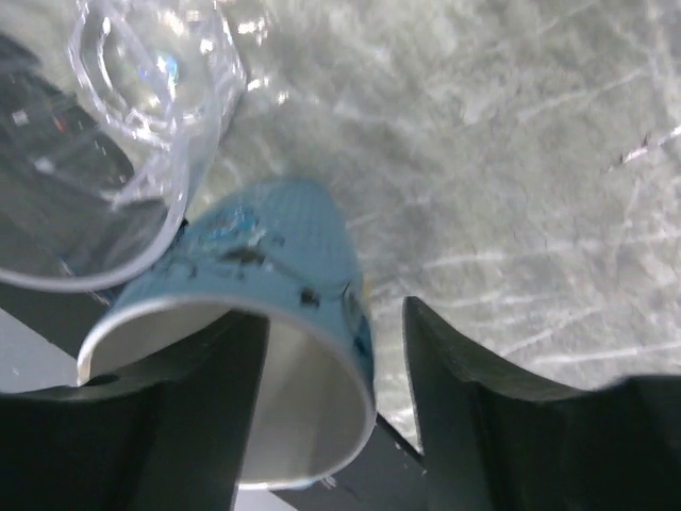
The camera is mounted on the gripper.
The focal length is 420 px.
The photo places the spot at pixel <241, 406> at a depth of 114 millimeters.
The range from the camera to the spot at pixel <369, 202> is 194 millimeters.
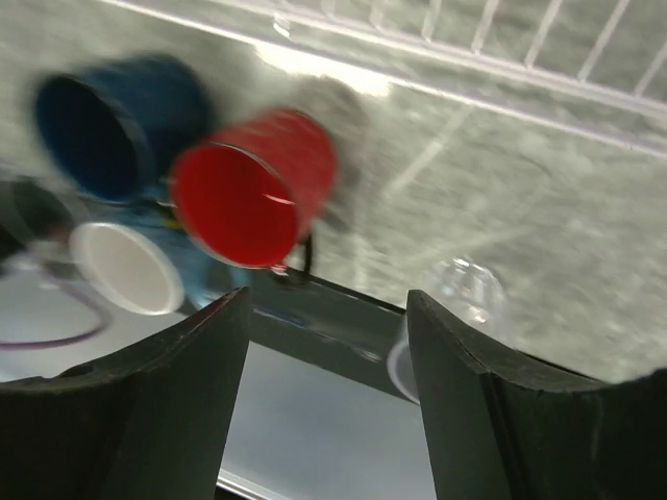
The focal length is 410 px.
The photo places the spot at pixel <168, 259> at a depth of 276 millimeters.
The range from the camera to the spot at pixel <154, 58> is 296 millimeters.
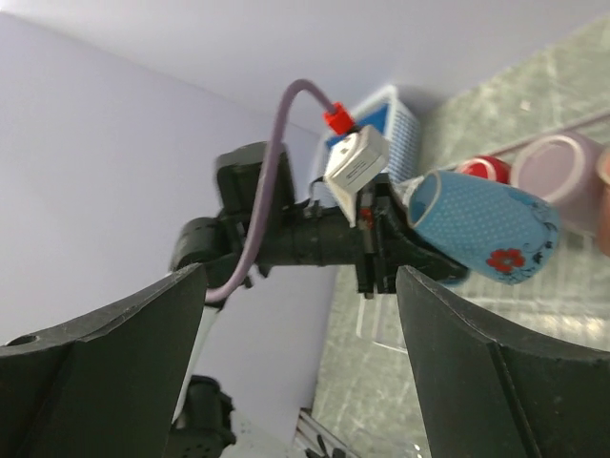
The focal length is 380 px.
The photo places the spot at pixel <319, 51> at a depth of 716 millimeters.
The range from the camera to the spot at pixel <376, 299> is 790 millimeters.
